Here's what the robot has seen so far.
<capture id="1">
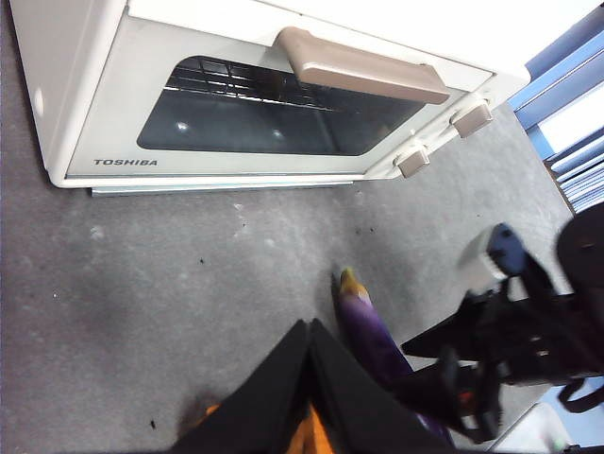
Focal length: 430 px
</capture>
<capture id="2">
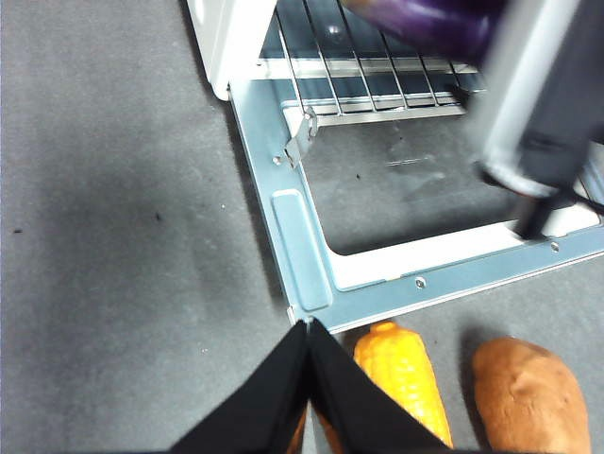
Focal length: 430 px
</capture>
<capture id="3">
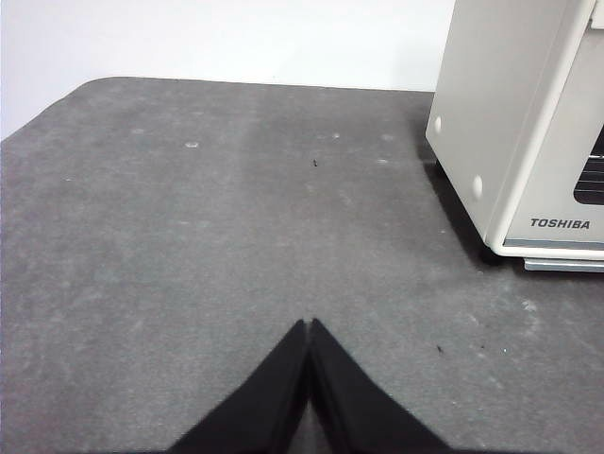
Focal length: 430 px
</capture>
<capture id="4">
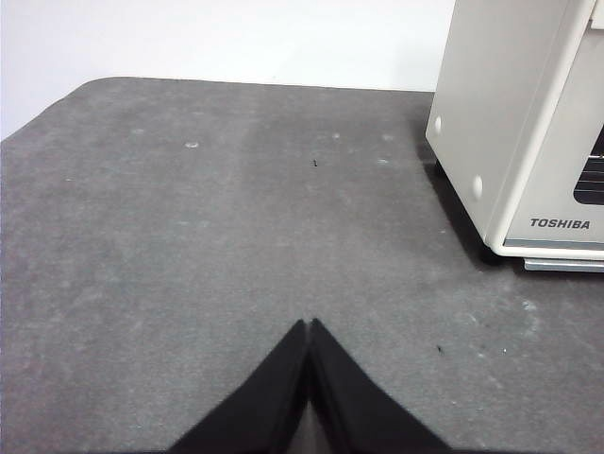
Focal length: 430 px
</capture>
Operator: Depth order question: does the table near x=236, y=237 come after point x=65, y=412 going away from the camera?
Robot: Yes.
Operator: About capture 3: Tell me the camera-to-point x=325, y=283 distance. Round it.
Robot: Approximately 0.31 metres.
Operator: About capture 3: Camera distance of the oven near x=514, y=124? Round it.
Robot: Approximately 0.28 metres.
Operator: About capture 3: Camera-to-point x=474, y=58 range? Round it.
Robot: Approximately 0.34 metres.
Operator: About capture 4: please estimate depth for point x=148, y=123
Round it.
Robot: Approximately 0.54 metres.
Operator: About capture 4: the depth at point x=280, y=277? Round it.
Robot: Approximately 0.32 metres.
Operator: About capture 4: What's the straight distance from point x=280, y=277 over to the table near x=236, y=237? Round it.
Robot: Approximately 0.06 metres.
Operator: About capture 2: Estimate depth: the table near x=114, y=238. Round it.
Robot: Approximately 0.26 metres.
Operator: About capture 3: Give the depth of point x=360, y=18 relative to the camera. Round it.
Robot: Approximately 0.65 metres.
